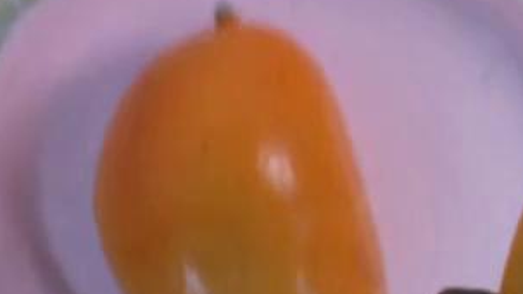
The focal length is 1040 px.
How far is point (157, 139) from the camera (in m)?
0.231
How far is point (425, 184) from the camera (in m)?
0.277
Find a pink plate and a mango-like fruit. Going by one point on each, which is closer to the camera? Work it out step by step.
Pink plate: pixel (459, 87), depth ≈ 27.1 cm
Mango-like fruit: pixel (240, 242), depth ≈ 23.5 cm
Comparison: 23.5 < 27.1
Closer: mango-like fruit
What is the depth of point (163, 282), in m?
0.237
